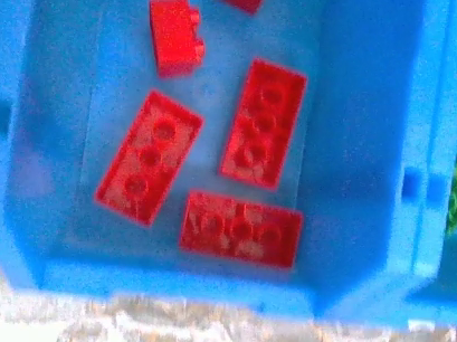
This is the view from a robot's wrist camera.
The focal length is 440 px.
> For someone facing the lens head-on, which arm, right or left, could reach the blue bin at pixel (x=397, y=37) without crossing their body?
Left
> To tow the red lego at pixel (x=134, y=188) further from the centre of the photo, which side of it should the rope be tied to, right or left?
Left
> Starting from the middle of the photo, should the arm slide left or right to avoid the blue bin at pixel (x=397, y=37)?
Left
> Gust hitting the red lego at pixel (x=134, y=188) on its outward-facing side: would it move right or left in the photo?
Right
